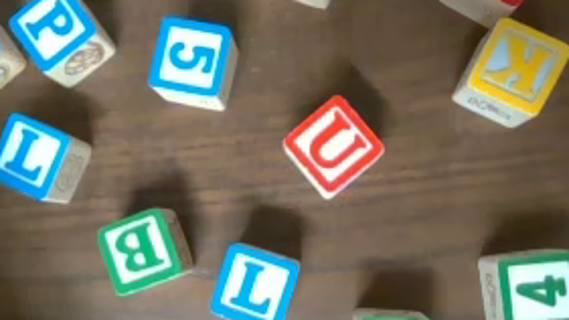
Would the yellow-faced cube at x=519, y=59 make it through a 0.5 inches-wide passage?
No.
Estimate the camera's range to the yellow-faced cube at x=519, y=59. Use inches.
Around 10.1 inches.
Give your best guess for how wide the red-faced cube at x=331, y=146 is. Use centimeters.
Around 3.2 centimeters.
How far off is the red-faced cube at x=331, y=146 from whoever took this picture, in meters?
Around 0.265 meters.
